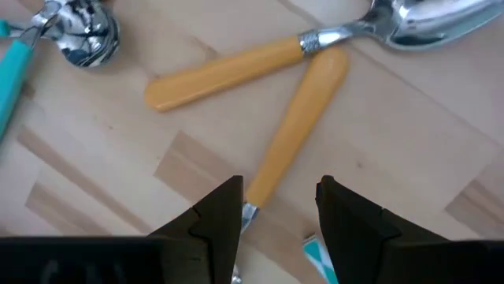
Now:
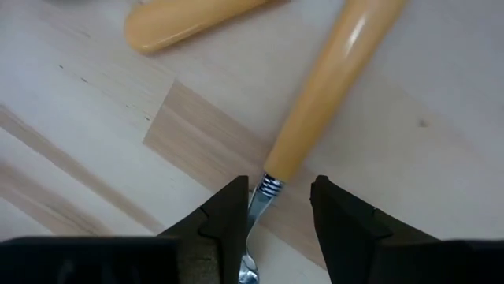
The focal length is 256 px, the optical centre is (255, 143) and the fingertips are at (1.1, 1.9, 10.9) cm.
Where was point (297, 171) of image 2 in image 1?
[271, 198]
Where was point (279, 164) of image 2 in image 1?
[257, 191]
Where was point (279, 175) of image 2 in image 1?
[257, 202]
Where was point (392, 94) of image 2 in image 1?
[338, 143]
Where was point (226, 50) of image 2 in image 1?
[218, 110]
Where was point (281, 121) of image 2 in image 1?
[259, 161]
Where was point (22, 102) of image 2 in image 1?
[61, 142]
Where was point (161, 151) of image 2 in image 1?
[167, 182]
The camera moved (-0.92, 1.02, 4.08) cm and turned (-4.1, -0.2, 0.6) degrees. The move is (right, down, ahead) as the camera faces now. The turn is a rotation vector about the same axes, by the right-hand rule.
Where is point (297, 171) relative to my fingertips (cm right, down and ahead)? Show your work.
Same point in image 1: (271, 198)
Lens distortion: small
With the camera's turn undone = (271, 198) rotated by (4.1, 0.2, -0.6) degrees = (272, 179)
Parallax in x = 272 − 297 = -25 px
Pixels from centre = 272 − 255 = 17 px
Depth = (focal length × move right − pixels from centre × move ahead) ÷ parallax = (256 × (-0.92) − 17 × 4.08) ÷ (-25) = (-235.52 − 69.36) ÷ (-25) = -304.88 ÷ (-25) = 12.2 cm
Right of the camera = (x − centre x) × depth ÷ focal length = (297 − 255) × 12.2 ÷ 256 = 2.0 cm
Down from the camera = (y − centre y) × depth ÷ focal length = (171 − 143) × 12.2 ÷ 256 = 1.3 cm
Offset = (right, down, depth) − fingertips = (2.0, 1.3, 12.2) − (1.1, 1.9, 10.9) = (0.9, -0.6, 1.3) cm
If I closed now, would that point be between the fingertips? maybe
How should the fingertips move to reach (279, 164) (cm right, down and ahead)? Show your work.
Same point in image 1: (257, 191)
Lens distortion: small
With the camera's turn undone = (257, 191) rotated by (4.1, 0.2, -0.6) degrees = (258, 172)
Parallax in x = 258 − 279 = -21 px
Pixels from centre = 258 − 255 = 3 px
Depth = (focal length × move right − pixels from centre × move ahead) ÷ parallax = (256 × (-0.92) − 3 × 4.08) ÷ (-21) = (-235.52 − 12.24) ÷ (-21) = -247.76 ÷ (-21) = 11.8 cm
Right of the camera = (x − centre x) × depth ÷ focal length = (279 − 255) × 11.8 ÷ 256 = 1.1 cm
Down from the camera = (y − centre y) × depth ÷ focal length = (164 − 143) × 11.8 ÷ 256 = 1.0 cm
Offset = (right, down, depth) − fingertips = (1.1, 1.0, 11.8) − (1.1, 1.9, 10.9) = (0.0, -0.9, 0.9) cm
If I closed now, would that point be between the fingertips? maybe
